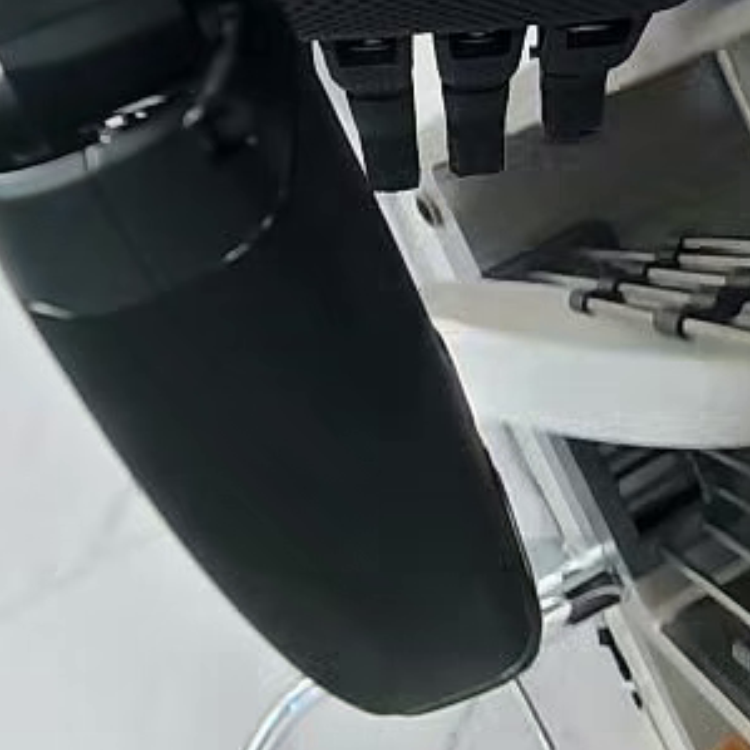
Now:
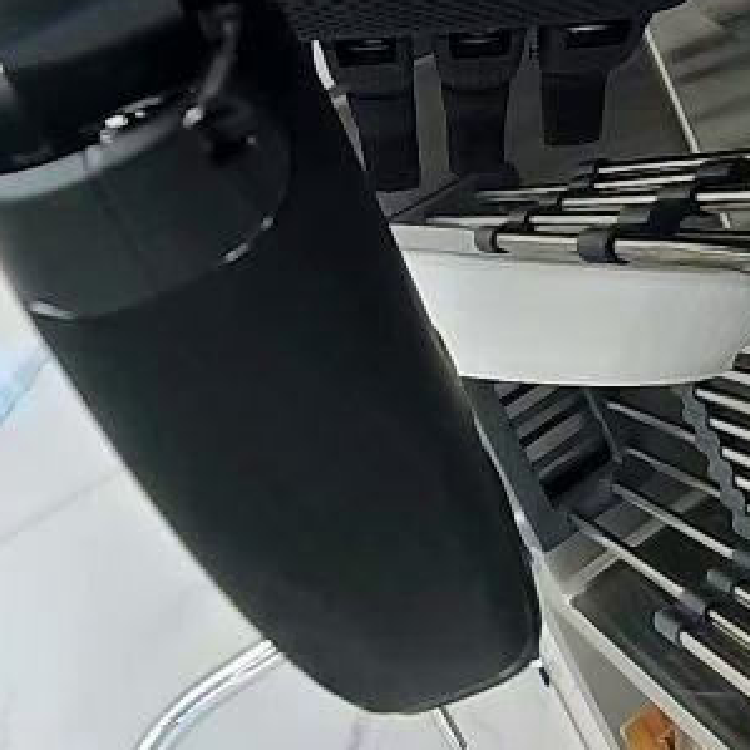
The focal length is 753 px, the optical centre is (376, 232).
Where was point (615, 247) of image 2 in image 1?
[684, 325]
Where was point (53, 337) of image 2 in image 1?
on the gripper
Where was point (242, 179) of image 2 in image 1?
on the gripper
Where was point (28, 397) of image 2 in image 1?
hidden
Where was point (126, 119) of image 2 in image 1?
on the gripper
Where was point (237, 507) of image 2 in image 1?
on the gripper
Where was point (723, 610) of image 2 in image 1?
out of view
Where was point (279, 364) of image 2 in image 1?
on the gripper
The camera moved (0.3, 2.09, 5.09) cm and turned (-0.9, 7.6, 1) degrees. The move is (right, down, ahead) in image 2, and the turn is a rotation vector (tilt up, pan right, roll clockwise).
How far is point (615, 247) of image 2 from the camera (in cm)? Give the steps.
In image 1: (684, 325)
Lens distortion: small
With the camera's turn undone = (684, 325) rotated by (0.9, -7.6, -1) degrees = (574, 305)
Disparity in y = 305 - 247 = 58 px
Pixels from centre = 305 - 232 = 73 px
Depth = (focal length * move down - pixels from centre * move ahead) / disparity = (753 * 2.09 - 73 * 5.09) / 58 = (1573.77 - 371.57) / 58 = 1202.2 / 58 = 20.7 cm
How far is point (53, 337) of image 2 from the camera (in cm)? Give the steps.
In image 1: it moves with the camera, so can't triangulate
Depth by eye: about 6.1 cm
